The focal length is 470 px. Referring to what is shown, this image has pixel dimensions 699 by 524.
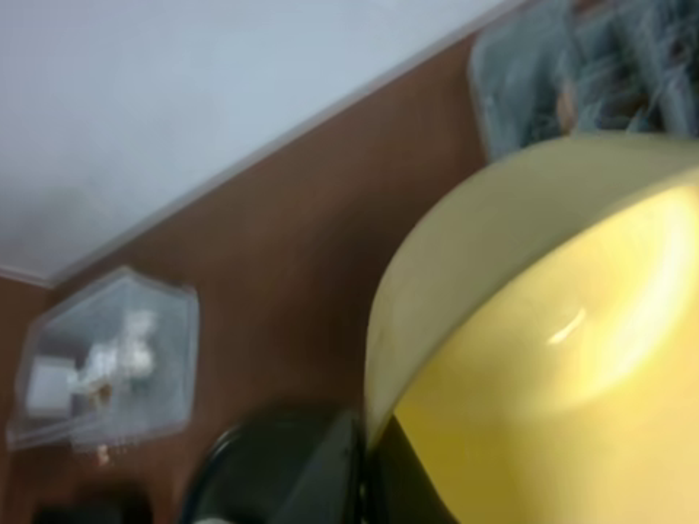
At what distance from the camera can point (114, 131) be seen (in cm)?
64.5

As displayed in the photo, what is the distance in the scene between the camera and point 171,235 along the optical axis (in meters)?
0.808

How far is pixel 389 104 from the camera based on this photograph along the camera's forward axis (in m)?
0.560

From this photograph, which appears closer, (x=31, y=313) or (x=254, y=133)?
(x=254, y=133)

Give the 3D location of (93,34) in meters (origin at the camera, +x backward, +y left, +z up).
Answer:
(-0.501, 0.269, 0.240)

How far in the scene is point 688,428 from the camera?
131 millimetres

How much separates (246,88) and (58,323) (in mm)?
512

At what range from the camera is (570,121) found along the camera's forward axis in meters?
0.382

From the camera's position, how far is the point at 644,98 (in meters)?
0.353

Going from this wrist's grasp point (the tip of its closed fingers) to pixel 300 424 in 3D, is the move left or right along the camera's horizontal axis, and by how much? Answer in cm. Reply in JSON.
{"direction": "left", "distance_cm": 5.3}

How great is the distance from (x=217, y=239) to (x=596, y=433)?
0.635 meters

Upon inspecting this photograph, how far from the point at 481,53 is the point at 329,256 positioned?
273 mm

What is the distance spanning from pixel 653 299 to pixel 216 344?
57.3 cm

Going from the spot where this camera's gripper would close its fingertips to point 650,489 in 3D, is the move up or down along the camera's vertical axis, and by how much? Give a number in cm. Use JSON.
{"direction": "down", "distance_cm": 3.0}

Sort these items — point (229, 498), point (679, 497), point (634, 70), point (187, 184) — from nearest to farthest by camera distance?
point (679, 497) < point (634, 70) < point (229, 498) < point (187, 184)

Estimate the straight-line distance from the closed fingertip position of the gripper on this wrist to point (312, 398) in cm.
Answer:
42.0

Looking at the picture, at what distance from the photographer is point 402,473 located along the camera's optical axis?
66 mm

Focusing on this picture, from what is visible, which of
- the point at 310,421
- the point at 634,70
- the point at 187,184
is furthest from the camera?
the point at 187,184

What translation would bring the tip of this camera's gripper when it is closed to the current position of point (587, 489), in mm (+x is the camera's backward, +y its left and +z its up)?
(-40, -67, -32)

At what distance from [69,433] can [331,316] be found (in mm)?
509

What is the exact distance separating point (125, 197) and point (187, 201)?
99 mm

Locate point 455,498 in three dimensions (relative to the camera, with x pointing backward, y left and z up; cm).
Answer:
(-12.8, -2.9, -6.5)

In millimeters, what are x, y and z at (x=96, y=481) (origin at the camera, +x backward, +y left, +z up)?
(-724, 383, -333)

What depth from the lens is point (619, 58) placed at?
36.7cm

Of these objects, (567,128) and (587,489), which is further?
(567,128)

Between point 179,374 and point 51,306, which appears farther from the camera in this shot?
point 51,306

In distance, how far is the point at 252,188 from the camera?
690mm
